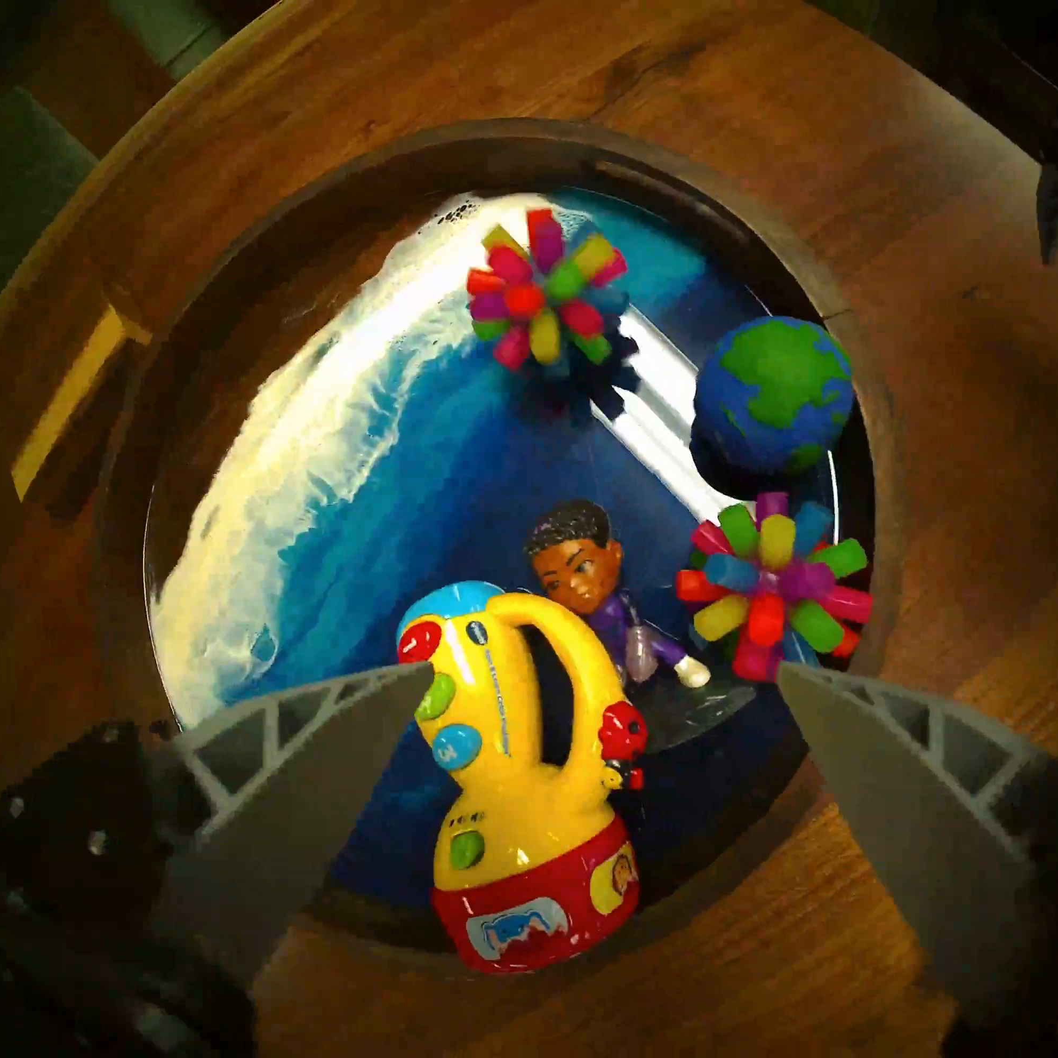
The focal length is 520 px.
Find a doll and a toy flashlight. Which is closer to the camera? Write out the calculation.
Doll: pixel (588, 583), depth ≈ 20.4 cm
Toy flashlight: pixel (527, 783), depth ≈ 18.2 cm
Comparison: 18.2 < 20.4
Answer: toy flashlight
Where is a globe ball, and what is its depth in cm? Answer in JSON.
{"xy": [774, 392], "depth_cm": 18.1}
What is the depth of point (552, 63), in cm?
31.8
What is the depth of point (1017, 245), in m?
0.255
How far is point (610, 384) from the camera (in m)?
0.261
